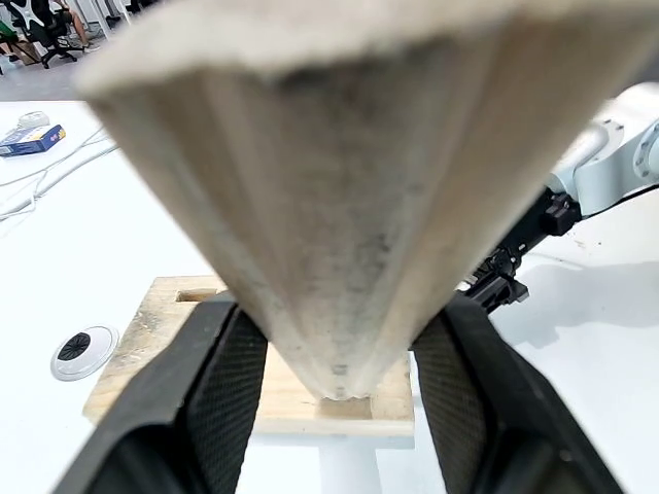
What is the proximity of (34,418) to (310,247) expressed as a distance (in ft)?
1.016

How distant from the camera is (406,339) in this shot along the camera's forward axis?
3.02 inches

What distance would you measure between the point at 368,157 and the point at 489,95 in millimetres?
14

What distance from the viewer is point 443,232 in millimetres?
47

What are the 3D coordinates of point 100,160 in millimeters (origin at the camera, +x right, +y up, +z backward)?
(-375, 174, -499)

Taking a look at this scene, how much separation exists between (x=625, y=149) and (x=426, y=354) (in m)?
0.235

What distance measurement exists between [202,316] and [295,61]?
0.178 ft

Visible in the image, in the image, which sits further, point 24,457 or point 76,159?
point 76,159

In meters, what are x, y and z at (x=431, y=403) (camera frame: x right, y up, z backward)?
(0.022, -0.031, -0.072)

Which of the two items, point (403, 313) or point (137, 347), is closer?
point (403, 313)

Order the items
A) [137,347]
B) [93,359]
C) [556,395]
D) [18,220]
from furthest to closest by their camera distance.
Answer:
[18,220] → [93,359] → [137,347] → [556,395]

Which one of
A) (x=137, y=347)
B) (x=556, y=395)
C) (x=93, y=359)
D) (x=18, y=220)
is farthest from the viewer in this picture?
(x=18, y=220)

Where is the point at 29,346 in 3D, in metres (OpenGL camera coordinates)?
(-0.270, -0.068, -0.273)

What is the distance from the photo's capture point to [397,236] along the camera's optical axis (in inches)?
1.81

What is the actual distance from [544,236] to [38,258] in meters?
0.502

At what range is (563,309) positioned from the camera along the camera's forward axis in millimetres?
280

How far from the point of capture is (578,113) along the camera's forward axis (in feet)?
0.116

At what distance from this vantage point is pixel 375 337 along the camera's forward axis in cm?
7.2

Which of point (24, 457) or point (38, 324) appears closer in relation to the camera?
point (24, 457)

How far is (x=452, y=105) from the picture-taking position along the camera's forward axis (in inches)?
1.31

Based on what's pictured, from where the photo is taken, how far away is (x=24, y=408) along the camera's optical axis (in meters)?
0.236

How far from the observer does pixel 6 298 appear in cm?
31.4
